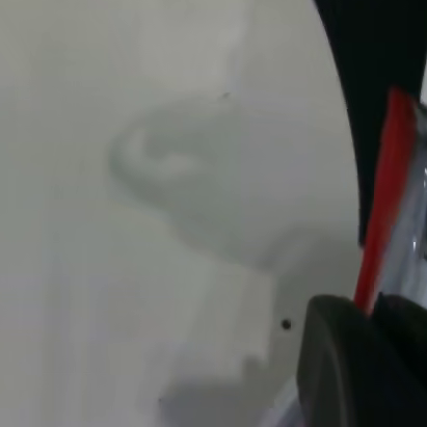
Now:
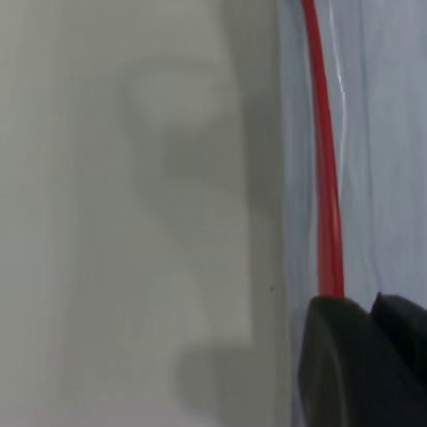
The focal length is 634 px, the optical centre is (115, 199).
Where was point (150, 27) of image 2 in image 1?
[26, 142]
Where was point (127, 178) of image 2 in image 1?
[15, 296]
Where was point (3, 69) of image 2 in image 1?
out of view
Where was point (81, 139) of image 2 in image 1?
out of view
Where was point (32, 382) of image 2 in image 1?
out of view
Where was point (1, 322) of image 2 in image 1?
out of view
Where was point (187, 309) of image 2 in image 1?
out of view
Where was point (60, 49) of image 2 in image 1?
out of view
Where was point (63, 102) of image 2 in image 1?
out of view
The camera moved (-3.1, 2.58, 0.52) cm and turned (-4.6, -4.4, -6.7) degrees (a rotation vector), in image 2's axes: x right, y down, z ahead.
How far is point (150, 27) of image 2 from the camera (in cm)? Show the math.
Match in image 1: (26, 142)
Lens distortion: small
With the camera's turn undone = (26, 142) rotated by (4.6, 4.4, 6.7) degrees = (85, 84)
Shift in x = 85 − 150 = -65 px
Pixels from centre = 85 − 115 = -30 px
Depth = (focal length × move right − pixels from centre × move ahead) ÷ shift = (634 × (-3.1) − (-30) × 0.52) ÷ (-65) = (-1965.4 − (-15.6)) ÷ (-65) = -1949.8 ÷ (-65) = 30.0 cm
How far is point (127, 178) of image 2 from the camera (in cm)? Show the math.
Match in image 1: (15, 296)
Lens distortion: small
With the camera's turn undone = (15, 296) rotated by (4.6, 4.4, 6.7) degrees = (57, 235)
Shift in x = 57 − 127 = -70 px
Pixels from centre = 57 − 115 = -58 px
Depth = (focal length × move right − pixels from centre × move ahead) ÷ shift = (634 × (-3.1) − (-58) × 0.52) ÷ (-70) = (-1965.4 − (-30.16)) ÷ (-70) = -1935.24 ÷ (-70) = 27.6 cm
